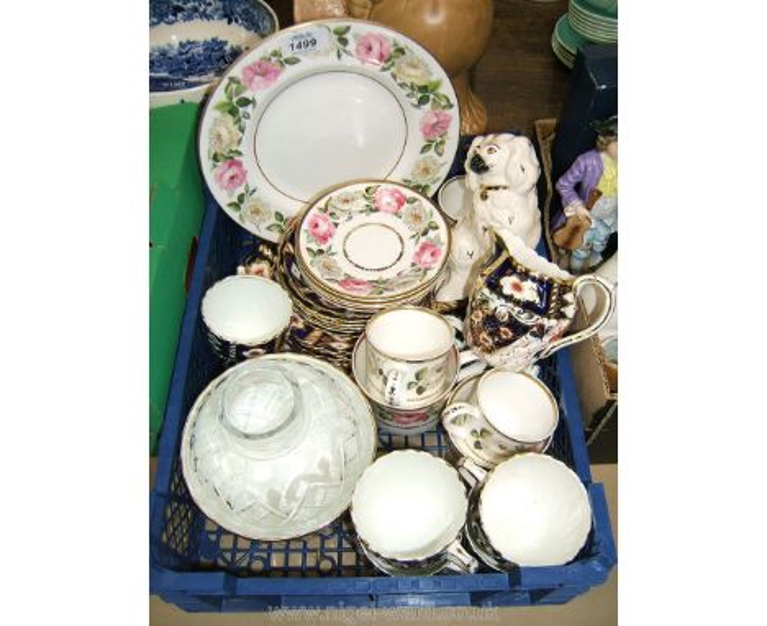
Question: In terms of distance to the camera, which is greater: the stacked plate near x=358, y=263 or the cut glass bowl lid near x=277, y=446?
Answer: The stacked plate is further away.

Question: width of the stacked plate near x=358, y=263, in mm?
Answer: My estimate is 194mm.

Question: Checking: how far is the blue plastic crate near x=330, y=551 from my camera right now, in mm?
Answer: I'd estimate 962mm.

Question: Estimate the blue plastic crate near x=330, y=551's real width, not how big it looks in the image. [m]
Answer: 0.409m

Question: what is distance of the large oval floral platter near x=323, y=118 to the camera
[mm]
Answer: It's 1041mm away.

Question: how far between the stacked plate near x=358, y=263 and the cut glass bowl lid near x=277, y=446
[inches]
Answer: Close to 9.4in.

